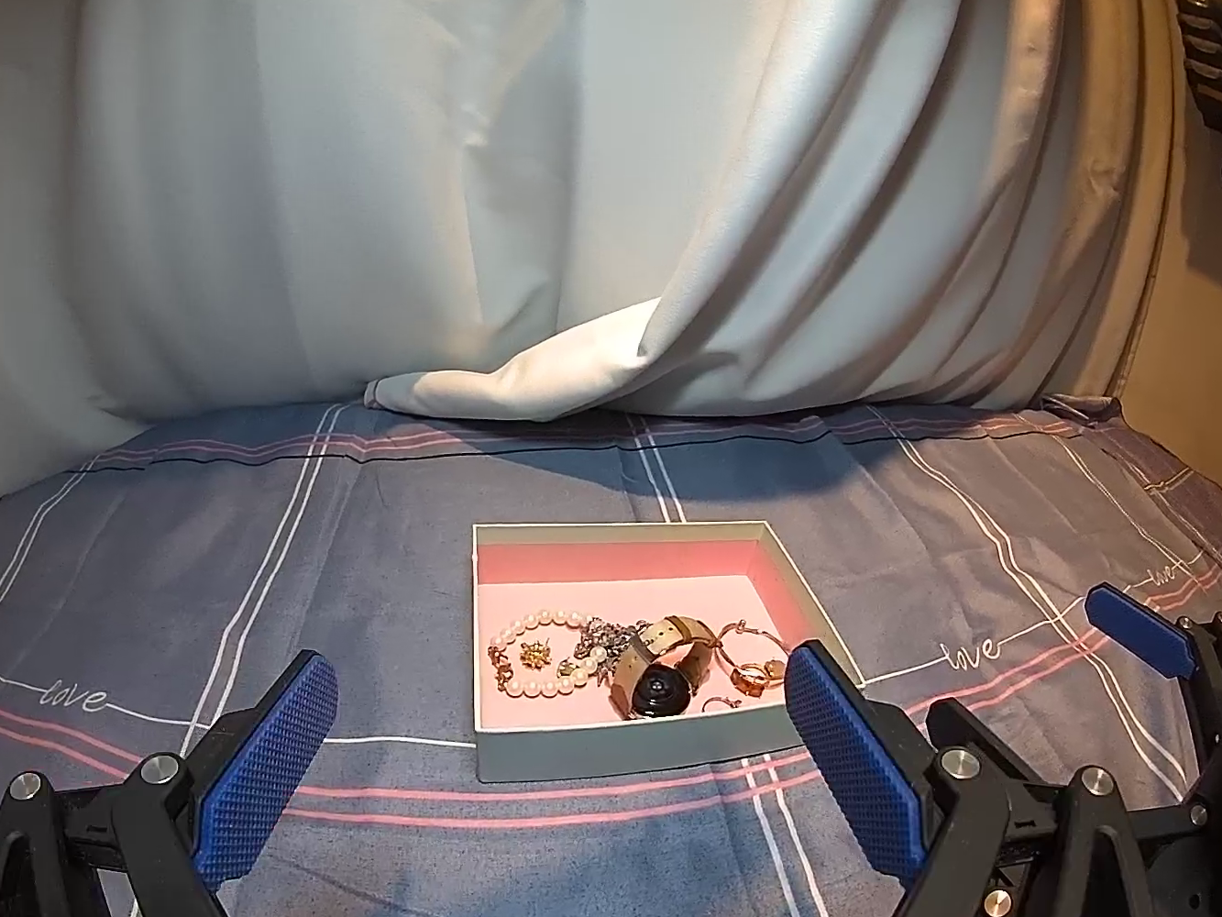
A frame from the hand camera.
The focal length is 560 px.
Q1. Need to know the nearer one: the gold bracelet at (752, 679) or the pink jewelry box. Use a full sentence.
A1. Comparing the gold bracelet at (752, 679) and the pink jewelry box, the smaller distance from the camera belongs to the gold bracelet.

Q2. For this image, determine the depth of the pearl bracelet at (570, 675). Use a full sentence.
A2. From the lens, the pearl bracelet at (570, 675) is about 30.7 centimeters away.

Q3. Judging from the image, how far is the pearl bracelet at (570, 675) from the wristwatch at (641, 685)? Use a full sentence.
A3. A straight line from the pearl bracelet at (570, 675) to the wristwatch at (641, 685) would be 4.0 centimeters long.

